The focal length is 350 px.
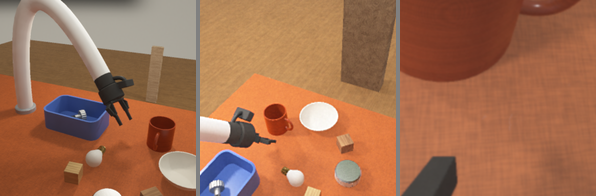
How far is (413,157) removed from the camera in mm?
195

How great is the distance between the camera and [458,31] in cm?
16.3

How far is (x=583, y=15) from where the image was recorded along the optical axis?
245 millimetres

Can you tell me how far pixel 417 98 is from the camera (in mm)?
207
